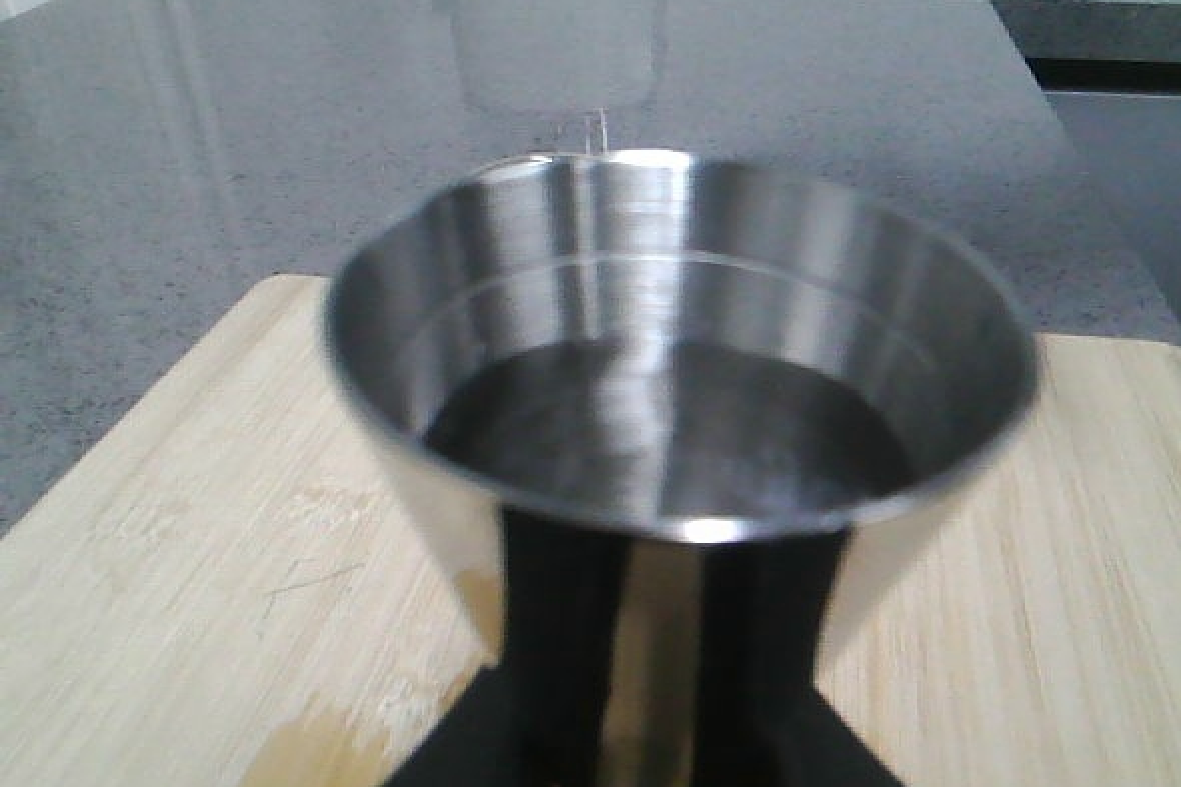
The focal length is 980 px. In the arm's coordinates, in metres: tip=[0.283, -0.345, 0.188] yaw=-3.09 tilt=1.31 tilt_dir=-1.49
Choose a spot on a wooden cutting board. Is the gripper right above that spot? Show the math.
Wooden cutting board: pixel (233, 633)
Going straight down, the gripper lands at: (638, 683)
Error right in the picture ≈ -0.083 m
Error up in the picture ≈ 0.058 m
Picture right, in the arm's axes = (cos(yaw), sin(yaw)) = (cos(-3.09), sin(-3.09)) = (-0.999, -0.052)
Picture up, in the arm's axes = (-sin(yaw), cos(yaw)) = (0.052, -0.999)
Move = error right × picture right + error up × picture up = -0.083 × (-0.999, -0.052) + 0.058 × (0.052, -0.999) = (0.086, -0.054) m
Target = tip + move = (0.283, -0.345) + (0.086, -0.054) = (0.369, -0.399) m
Distance to move = √(0.086² + (-0.054)²) = 0.102 m
Lined up (within 0.02 m)? 0.102 ≥ 0.02, so no
